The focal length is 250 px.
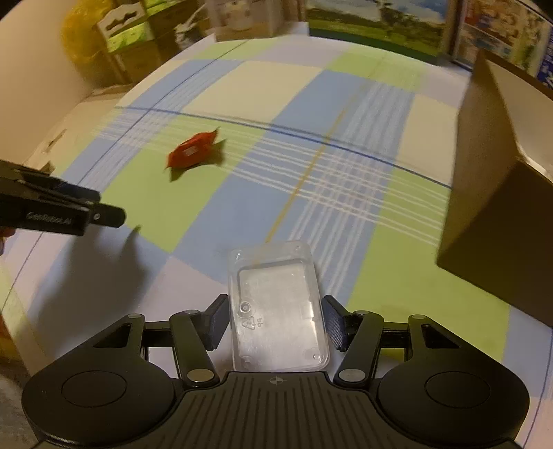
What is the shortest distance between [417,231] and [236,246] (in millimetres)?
149

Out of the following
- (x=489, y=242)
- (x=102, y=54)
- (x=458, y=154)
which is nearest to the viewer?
(x=489, y=242)

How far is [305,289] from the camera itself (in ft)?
0.499

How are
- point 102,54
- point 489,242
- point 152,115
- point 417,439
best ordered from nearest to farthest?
1. point 417,439
2. point 489,242
3. point 152,115
4. point 102,54

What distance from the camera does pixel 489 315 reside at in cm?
14.8

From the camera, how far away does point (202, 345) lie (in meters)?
0.073

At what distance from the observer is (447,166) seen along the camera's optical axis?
0.224m

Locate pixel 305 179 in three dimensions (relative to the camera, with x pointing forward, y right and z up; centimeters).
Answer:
(23.1, 2.7, 5.5)

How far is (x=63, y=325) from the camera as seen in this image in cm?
18.0

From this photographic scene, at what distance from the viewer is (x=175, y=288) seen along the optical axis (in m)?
0.191

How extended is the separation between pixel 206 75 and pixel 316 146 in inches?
10.62

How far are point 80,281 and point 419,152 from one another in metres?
0.375

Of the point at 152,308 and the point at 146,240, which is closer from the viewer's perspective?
the point at 152,308

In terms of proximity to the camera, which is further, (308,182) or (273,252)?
(308,182)

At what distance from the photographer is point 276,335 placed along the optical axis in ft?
0.462

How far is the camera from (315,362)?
0.131 meters

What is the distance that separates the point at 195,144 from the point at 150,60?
106.2cm

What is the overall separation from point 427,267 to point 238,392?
0.178m

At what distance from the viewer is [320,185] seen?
0.226 metres

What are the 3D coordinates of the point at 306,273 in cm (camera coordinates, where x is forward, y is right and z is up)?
(15.7, 1.9, -2.1)

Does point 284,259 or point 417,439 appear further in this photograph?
point 284,259

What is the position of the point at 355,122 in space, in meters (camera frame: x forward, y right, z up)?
(0.264, 0.091, 0.133)

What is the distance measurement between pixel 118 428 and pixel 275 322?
0.115 meters
